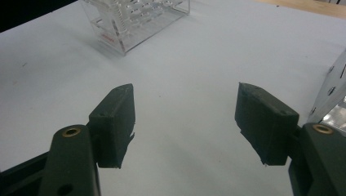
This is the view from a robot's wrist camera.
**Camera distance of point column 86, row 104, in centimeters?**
That's 21.4 cm.

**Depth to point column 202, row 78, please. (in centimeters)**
Somewhere near 22.3 cm.

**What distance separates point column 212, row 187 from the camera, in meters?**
Approximately 0.145 m.

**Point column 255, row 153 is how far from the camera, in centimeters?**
It's 15.9 cm away.

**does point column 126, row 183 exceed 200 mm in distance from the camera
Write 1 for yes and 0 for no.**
0

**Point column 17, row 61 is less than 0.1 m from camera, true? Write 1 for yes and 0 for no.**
0

